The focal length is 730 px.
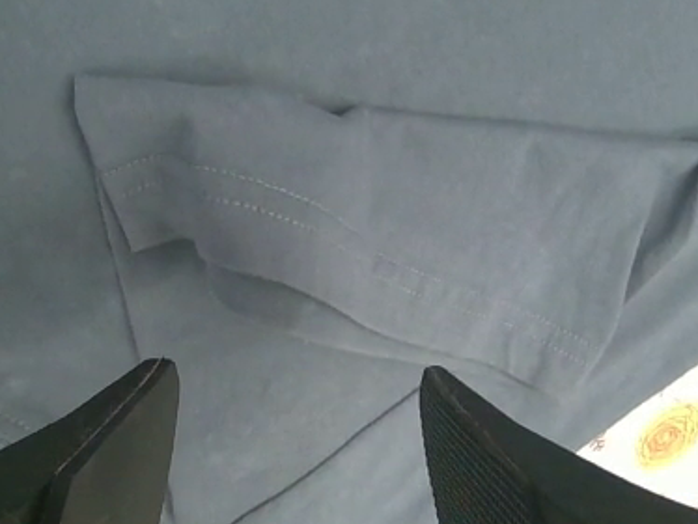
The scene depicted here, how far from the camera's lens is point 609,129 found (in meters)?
0.238

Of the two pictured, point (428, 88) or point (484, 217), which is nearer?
point (428, 88)

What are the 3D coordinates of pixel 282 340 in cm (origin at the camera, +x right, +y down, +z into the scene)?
(-2.0, 2.4, 22.1)

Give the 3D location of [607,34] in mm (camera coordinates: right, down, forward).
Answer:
(75, -66, 220)

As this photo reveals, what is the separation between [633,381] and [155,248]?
0.203 meters

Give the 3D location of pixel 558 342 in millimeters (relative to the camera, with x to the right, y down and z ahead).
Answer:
(70, 27, 249)

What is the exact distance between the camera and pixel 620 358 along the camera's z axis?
28.9 centimetres

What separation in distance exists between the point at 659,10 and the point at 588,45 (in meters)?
0.025

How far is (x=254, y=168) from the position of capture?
172mm

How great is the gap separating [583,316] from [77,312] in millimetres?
162

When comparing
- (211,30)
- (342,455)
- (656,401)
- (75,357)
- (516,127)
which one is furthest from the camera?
(656,401)

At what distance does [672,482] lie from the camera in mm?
345

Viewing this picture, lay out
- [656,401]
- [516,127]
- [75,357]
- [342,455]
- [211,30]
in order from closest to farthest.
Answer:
[211,30], [75,357], [516,127], [342,455], [656,401]

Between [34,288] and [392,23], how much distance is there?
0.115m

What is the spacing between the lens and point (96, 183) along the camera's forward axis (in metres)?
0.177

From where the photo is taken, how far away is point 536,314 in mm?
250

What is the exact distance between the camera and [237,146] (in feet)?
0.554

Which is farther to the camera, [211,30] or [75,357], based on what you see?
[75,357]

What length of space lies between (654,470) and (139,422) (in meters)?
0.286

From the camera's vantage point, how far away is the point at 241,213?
0.171m

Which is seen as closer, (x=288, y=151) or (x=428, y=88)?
(x=288, y=151)

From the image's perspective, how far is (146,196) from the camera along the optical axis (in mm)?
178

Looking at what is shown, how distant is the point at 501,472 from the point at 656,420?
0.843 ft
